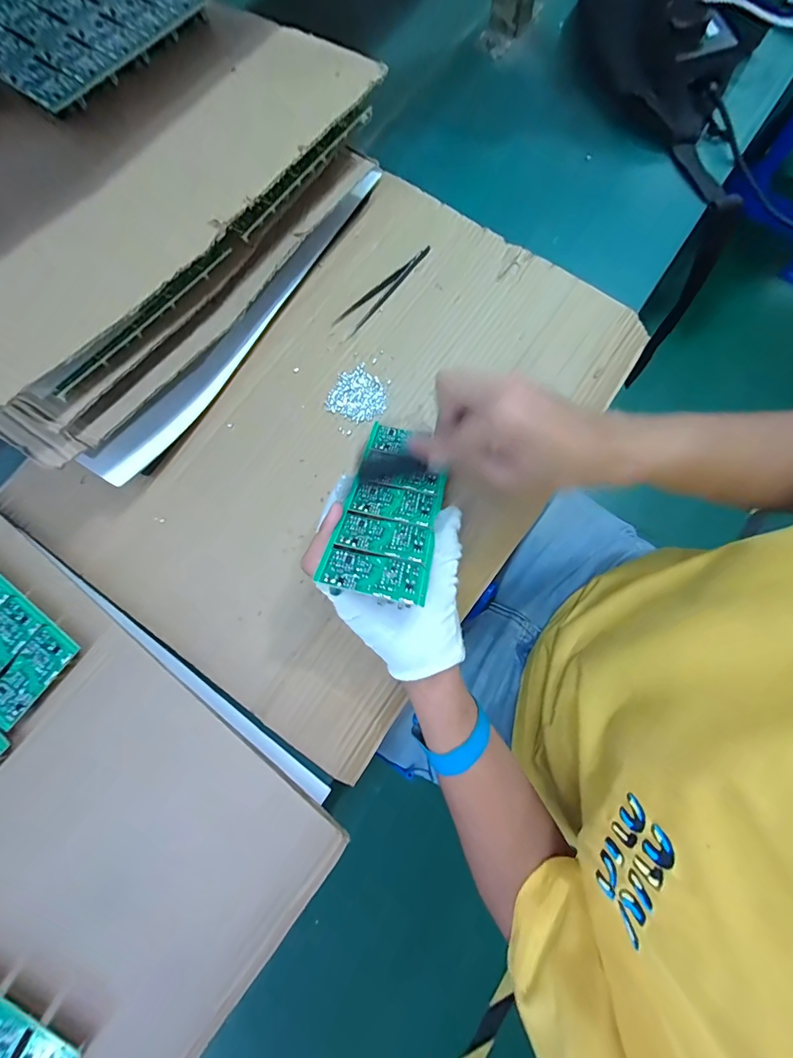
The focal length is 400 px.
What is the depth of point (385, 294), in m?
0.40
